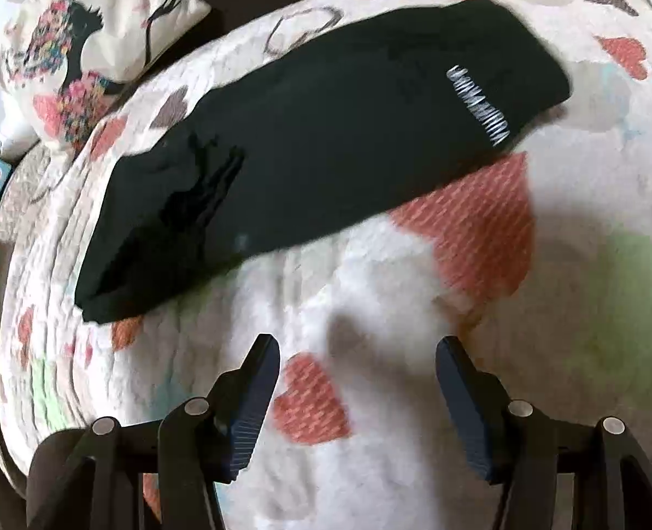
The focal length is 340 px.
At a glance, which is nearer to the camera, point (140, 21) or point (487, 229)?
point (487, 229)

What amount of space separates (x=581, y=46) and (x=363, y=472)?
0.344 m

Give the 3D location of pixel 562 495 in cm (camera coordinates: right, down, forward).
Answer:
(9.8, 10.2, 9.2)

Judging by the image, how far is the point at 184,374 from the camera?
0.196 meters

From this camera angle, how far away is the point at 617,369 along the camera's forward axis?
0.103 m

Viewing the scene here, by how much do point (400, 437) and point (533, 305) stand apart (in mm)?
85

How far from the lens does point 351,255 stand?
0.575ft

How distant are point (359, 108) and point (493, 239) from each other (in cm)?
10.6

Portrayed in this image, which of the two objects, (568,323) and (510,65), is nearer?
(568,323)

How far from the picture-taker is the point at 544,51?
13.8 centimetres

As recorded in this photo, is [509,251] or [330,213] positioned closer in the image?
[509,251]

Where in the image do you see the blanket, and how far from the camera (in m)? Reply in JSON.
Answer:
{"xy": [608, 287], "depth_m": 0.119}

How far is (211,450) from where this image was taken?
0.068m

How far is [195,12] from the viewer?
402 millimetres

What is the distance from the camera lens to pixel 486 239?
0.153 meters

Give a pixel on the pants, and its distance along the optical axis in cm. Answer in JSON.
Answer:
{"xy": [318, 140], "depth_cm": 19.1}

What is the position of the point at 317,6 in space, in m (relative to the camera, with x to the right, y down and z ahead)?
(-0.019, -0.331, 0.339)

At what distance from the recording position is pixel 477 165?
0.554ft

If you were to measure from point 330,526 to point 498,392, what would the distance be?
114 mm
